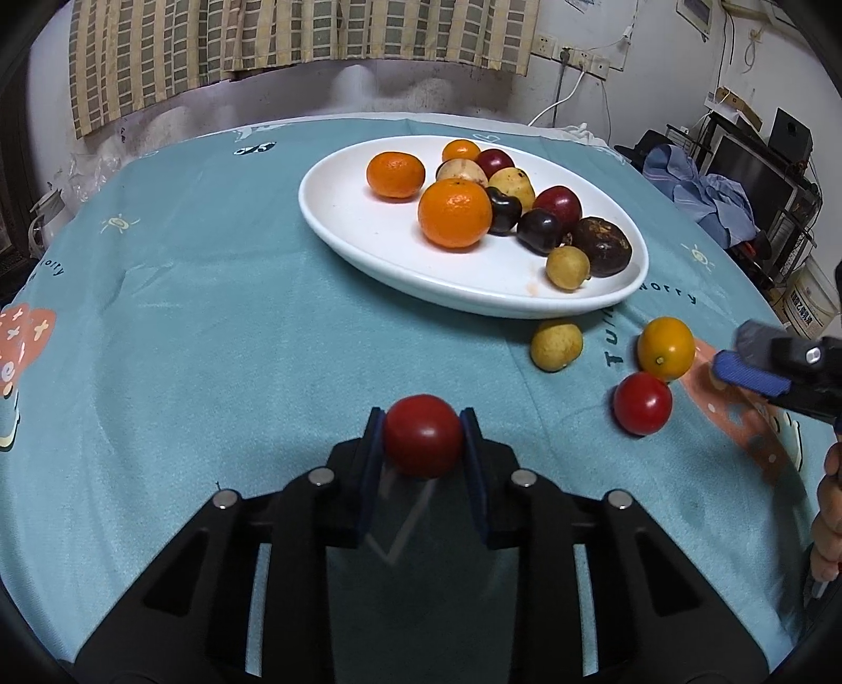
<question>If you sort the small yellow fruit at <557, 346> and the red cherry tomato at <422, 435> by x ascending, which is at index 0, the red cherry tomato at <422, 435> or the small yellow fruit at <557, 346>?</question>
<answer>The red cherry tomato</answer>
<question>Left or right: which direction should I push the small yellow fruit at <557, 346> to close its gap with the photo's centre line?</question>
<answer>Left</answer>
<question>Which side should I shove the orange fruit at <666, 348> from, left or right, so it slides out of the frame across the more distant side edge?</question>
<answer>Right</answer>
